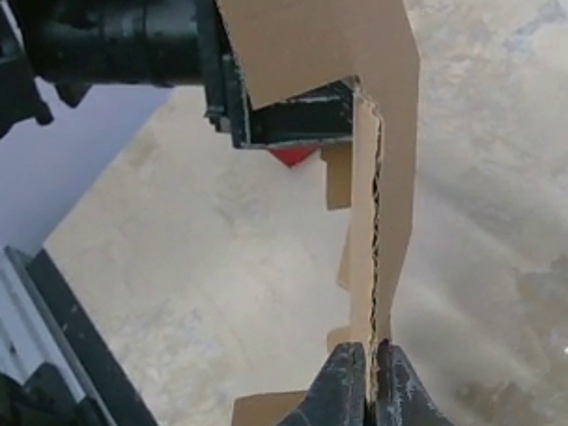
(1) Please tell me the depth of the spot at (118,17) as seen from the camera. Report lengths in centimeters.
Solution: Roughly 40.0 centimeters.
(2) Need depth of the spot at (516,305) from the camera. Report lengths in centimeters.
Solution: 46.4 centimeters, roughly.
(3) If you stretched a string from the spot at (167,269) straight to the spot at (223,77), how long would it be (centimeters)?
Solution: Estimated: 33.6 centimeters.
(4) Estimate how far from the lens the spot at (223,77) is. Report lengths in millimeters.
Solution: 384 millimeters.
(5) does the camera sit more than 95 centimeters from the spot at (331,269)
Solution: no
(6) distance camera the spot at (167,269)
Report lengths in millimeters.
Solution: 689 millimeters from the camera.
